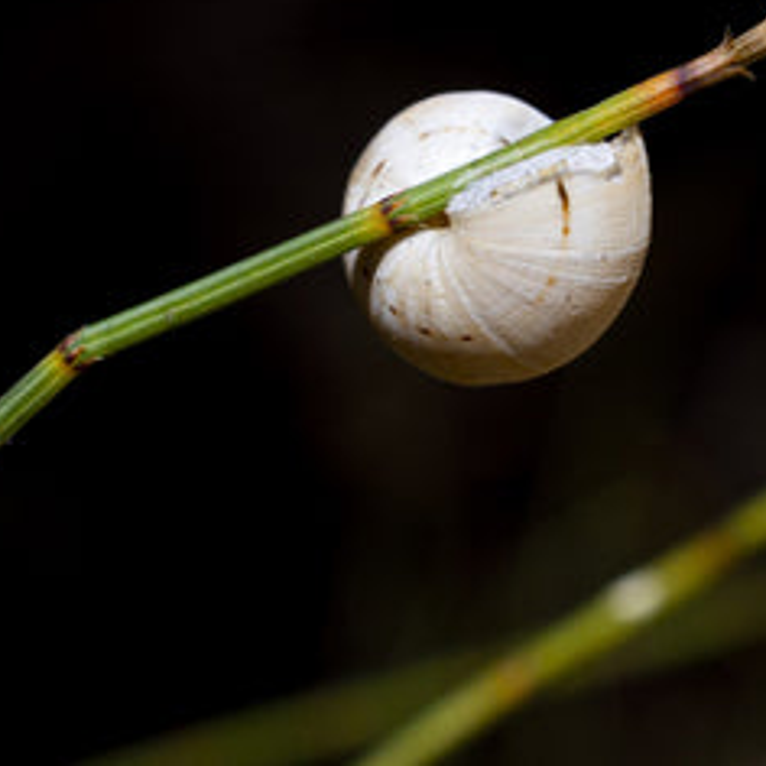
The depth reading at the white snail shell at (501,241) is 9.0 cm.
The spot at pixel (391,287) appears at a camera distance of 9.3 cm.
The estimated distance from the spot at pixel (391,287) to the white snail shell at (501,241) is 0.6 cm.
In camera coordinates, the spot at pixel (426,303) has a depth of 9.2 cm.
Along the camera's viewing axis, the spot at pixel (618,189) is 9.1 cm out.
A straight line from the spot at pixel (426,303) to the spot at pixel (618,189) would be 1.0 cm long.
